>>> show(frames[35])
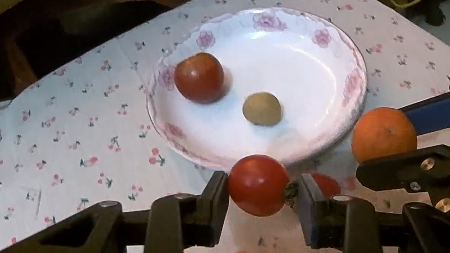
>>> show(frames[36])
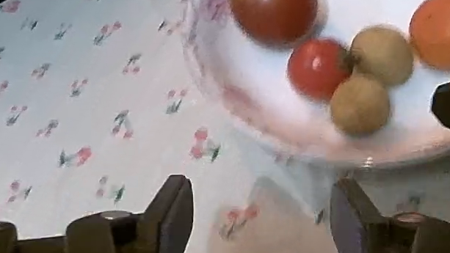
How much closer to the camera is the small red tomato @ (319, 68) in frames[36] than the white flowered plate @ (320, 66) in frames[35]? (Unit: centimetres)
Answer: 7 centimeters
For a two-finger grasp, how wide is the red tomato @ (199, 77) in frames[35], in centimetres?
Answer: 4 centimeters
